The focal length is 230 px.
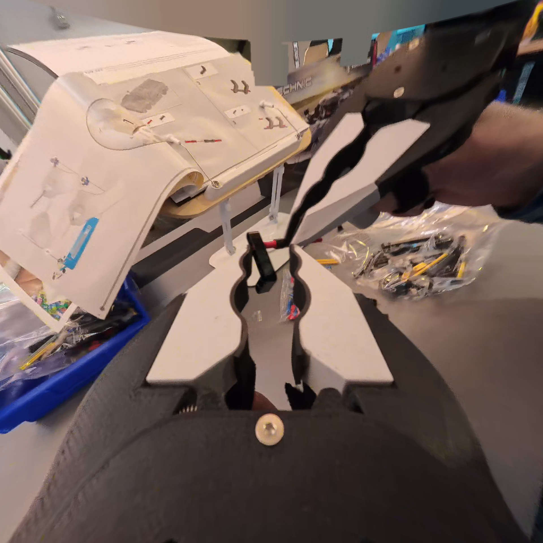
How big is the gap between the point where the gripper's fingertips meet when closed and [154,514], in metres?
0.13

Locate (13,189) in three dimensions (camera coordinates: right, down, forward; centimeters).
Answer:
(-30.8, -9.8, 27.2)

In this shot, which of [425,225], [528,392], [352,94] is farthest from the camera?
[425,225]

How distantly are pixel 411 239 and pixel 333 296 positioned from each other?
1.181 feet

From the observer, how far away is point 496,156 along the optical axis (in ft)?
0.49

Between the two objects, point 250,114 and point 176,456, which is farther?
point 250,114

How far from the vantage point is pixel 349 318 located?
3.23 inches

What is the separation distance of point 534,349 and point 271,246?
292 mm

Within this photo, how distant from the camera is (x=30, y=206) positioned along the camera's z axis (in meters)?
0.27

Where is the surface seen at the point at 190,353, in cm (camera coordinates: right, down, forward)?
(-2.5, 2.5, 7.0)

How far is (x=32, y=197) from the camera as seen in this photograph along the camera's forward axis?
0.27 metres

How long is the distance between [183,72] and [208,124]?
0.10 metres

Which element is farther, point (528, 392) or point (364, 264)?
point (364, 264)

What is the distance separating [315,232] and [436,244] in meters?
0.32

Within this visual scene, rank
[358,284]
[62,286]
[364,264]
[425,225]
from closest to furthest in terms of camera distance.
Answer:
[62,286] < [358,284] < [364,264] < [425,225]

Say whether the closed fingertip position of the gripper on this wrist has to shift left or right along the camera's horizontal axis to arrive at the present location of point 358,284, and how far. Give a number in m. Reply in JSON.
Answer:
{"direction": "right", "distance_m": 0.133}

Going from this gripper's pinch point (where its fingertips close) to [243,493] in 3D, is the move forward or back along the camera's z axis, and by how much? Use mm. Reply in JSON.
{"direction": "back", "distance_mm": 111}

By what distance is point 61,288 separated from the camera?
0.26 metres

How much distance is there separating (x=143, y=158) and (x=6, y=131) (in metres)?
4.43

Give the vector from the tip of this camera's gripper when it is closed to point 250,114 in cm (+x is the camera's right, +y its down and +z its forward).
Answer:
(-3.5, -25.3, 23.8)

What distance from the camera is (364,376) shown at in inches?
2.50

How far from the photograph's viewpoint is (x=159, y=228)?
6.149ft

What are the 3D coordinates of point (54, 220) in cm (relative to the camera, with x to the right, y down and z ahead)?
(-24.9, -5.9, 26.1)

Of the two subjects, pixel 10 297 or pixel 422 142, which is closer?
pixel 422 142

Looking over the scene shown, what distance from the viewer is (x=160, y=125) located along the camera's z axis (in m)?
0.32

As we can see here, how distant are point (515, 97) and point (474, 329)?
1885mm

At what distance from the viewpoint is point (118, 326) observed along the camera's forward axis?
0.35m
